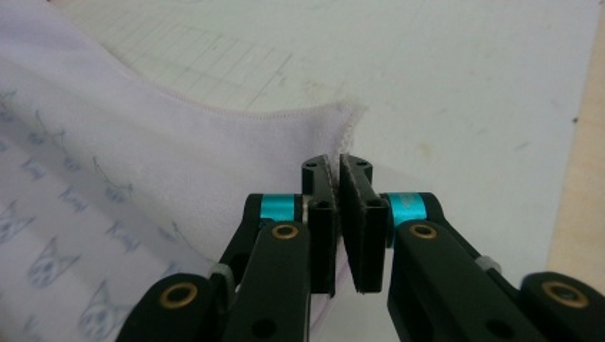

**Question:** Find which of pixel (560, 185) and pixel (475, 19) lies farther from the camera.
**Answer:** pixel (475, 19)

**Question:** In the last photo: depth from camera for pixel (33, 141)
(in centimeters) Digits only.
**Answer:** 22.9

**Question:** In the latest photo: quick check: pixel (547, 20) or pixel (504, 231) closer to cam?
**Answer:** pixel (504, 231)

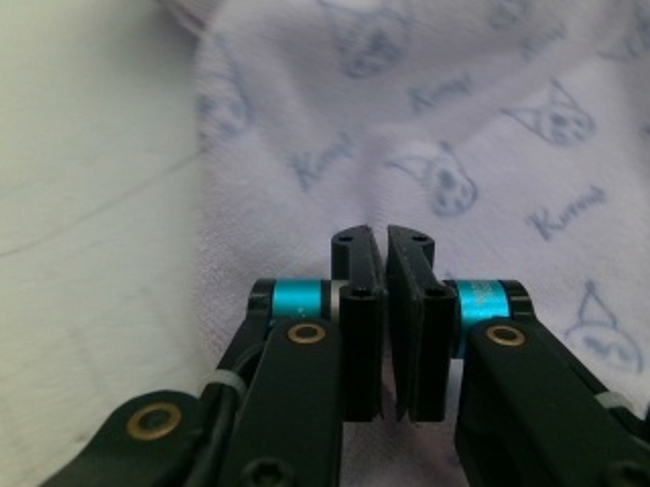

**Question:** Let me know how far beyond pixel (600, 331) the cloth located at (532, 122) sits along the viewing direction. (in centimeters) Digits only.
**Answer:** 5.5

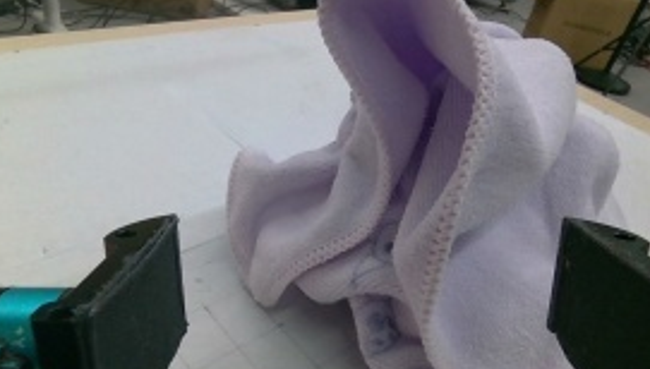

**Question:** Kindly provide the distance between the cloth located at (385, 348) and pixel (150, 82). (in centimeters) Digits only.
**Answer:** 26.1

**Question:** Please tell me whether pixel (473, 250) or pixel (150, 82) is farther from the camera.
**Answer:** pixel (150, 82)

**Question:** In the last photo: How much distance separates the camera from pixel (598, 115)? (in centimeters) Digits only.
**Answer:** 46.1

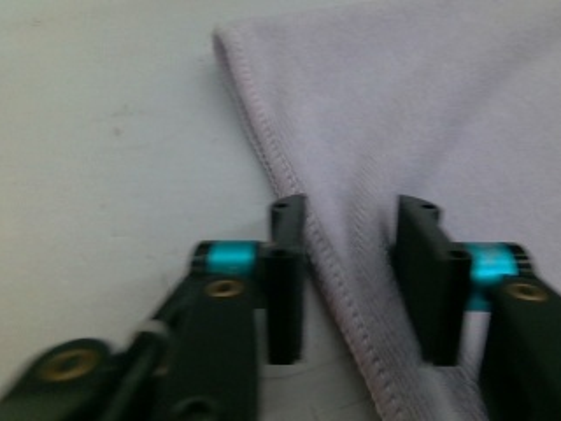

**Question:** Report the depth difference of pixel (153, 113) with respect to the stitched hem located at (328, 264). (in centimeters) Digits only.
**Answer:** 5.2

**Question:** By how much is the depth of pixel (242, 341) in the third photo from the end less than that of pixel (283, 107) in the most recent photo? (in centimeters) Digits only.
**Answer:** 5.1

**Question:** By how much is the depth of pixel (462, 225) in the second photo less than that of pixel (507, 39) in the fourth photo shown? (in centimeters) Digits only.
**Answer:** 4.6

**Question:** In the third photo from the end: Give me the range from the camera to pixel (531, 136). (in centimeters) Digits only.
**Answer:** 14.9

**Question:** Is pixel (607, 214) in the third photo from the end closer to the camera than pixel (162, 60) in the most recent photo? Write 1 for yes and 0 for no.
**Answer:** 1

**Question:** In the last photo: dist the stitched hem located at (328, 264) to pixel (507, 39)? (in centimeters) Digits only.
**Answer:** 15.1

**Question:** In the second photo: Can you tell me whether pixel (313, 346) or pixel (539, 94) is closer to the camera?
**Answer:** pixel (313, 346)

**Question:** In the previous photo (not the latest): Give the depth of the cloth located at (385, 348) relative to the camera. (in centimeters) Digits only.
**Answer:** 17.0

